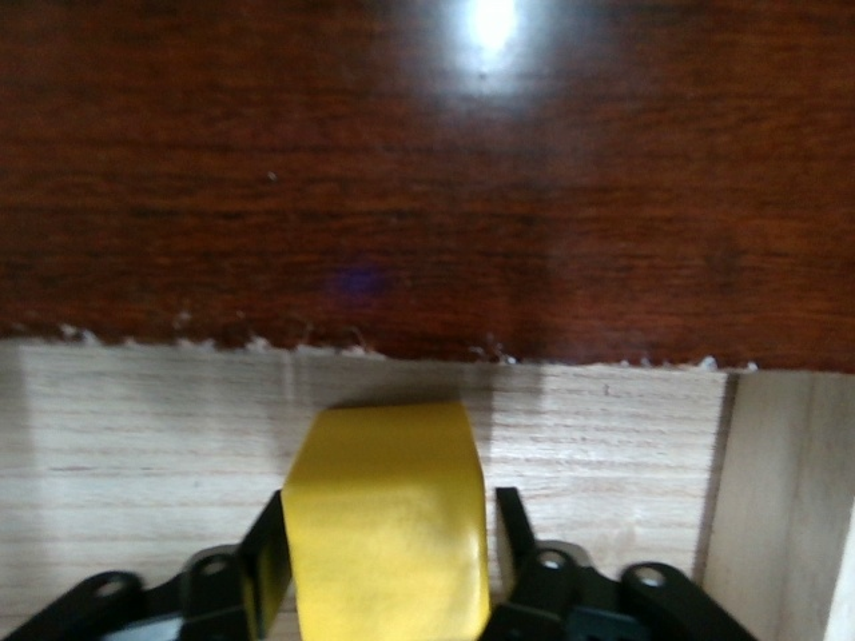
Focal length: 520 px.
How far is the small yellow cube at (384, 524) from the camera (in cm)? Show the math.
True size ≈ 4.7 cm
Edges: (286, 529), (485, 520)
Size in pixels = √((485 - 286)² + (529 - 520)²) = 199 px
Depth = focal length × true size / size in pixels = 520 × 4.7 / 199 = 12.3 cm
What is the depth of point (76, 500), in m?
0.175
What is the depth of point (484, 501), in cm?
12.6
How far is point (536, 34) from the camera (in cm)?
8.0
